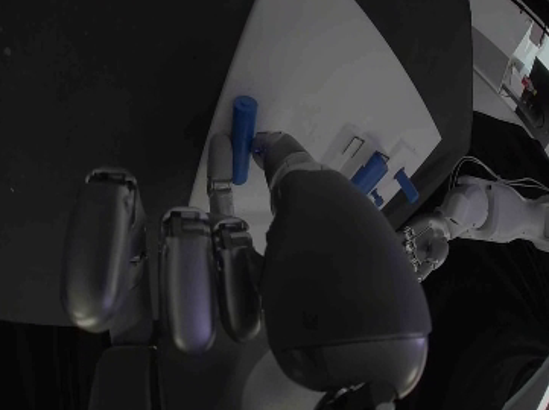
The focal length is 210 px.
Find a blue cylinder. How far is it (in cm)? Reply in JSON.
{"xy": [244, 108], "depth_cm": 11.6}
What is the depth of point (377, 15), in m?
0.111
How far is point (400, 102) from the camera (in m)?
0.183
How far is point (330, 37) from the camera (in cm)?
11.3
